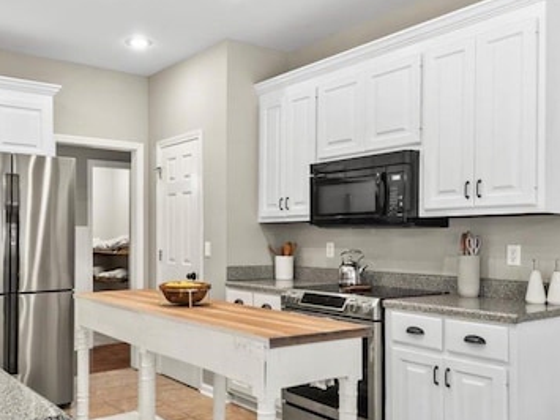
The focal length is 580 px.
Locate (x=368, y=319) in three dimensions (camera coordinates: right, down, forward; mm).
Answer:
(467, 593, 3186)

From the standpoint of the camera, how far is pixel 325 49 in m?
4.56

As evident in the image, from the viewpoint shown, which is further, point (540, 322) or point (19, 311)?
point (19, 311)

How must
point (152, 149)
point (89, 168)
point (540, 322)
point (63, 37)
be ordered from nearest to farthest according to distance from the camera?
point (540, 322), point (63, 37), point (152, 149), point (89, 168)

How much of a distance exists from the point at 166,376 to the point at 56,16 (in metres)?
3.02

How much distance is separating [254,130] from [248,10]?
0.98 meters

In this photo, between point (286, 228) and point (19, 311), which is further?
point (286, 228)

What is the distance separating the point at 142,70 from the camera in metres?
5.20

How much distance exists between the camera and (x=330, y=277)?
436 cm

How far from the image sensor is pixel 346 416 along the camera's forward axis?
2.16 metres

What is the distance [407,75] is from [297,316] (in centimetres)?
181

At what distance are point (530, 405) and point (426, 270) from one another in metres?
1.16

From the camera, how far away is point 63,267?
3.98m

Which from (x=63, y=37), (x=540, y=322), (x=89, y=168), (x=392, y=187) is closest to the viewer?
(x=540, y=322)

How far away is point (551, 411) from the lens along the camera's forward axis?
285 cm

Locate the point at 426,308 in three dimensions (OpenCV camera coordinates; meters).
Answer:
(0.72, 0.49, 2.97)

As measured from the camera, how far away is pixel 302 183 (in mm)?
4227

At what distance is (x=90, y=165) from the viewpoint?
247 inches

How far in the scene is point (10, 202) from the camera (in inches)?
149

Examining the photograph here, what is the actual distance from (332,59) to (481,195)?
1.40 m

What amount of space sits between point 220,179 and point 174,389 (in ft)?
5.66

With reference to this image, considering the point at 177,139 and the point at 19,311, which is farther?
the point at 177,139

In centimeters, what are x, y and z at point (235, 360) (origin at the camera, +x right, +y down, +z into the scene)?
(-16, 53, 204)
